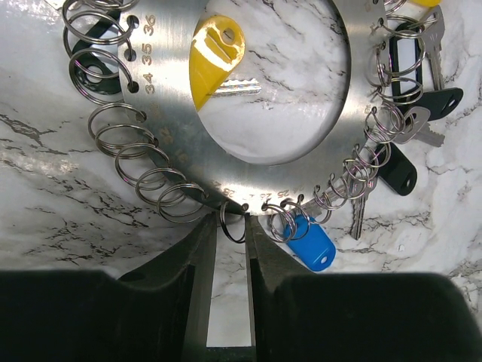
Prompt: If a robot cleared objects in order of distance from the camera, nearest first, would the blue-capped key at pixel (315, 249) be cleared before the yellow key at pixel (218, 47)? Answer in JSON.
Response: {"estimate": "no"}

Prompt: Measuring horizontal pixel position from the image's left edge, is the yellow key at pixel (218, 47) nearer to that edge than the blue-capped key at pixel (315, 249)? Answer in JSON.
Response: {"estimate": "yes"}

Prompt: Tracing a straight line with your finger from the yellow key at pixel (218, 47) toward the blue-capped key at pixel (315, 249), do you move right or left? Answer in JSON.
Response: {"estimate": "right"}

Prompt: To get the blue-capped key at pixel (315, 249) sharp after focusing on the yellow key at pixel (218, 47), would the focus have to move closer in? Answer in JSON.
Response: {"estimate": "no"}

